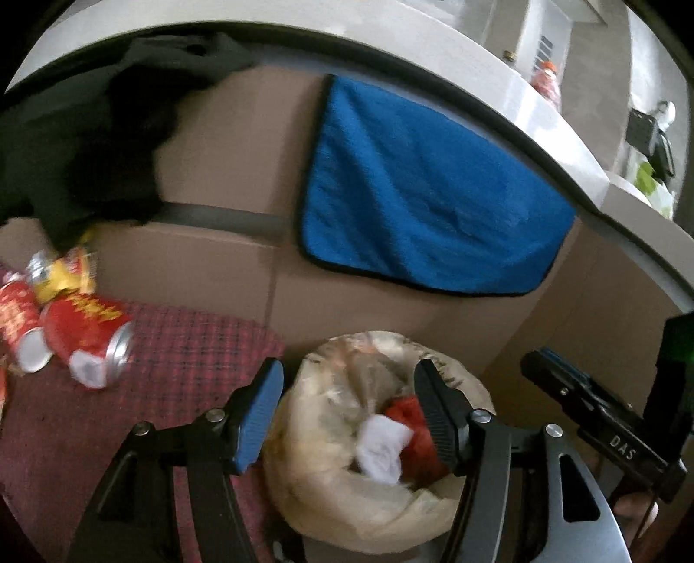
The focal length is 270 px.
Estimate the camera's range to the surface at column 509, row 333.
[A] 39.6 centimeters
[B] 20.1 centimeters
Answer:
A
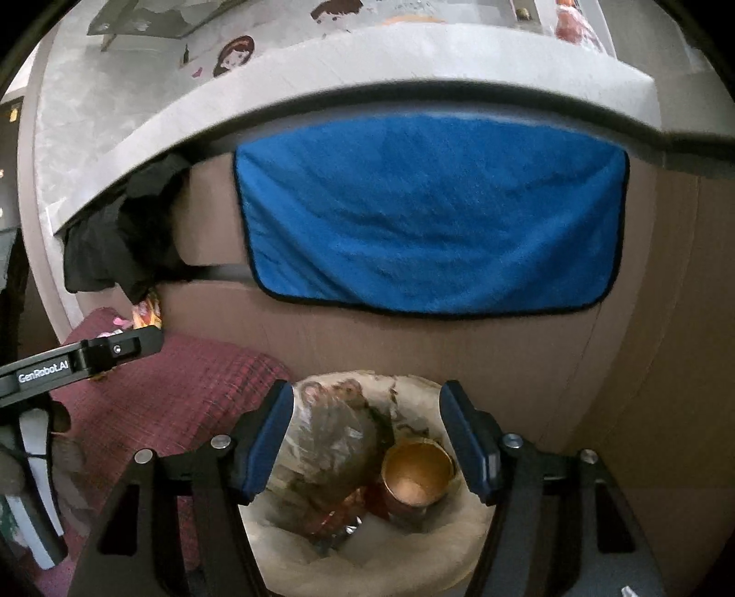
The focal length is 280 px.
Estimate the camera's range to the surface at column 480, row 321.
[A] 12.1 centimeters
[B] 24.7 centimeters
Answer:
B
